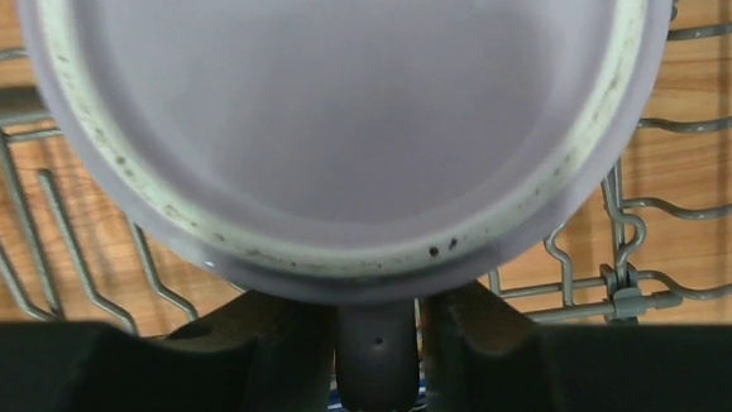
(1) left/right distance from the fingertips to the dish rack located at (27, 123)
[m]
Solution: Left by 0.152m.
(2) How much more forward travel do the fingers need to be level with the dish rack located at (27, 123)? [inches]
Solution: Roughly 2.7in.
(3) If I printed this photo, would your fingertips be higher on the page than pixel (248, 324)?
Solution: Yes.
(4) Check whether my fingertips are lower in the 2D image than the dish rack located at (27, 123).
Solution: Yes.
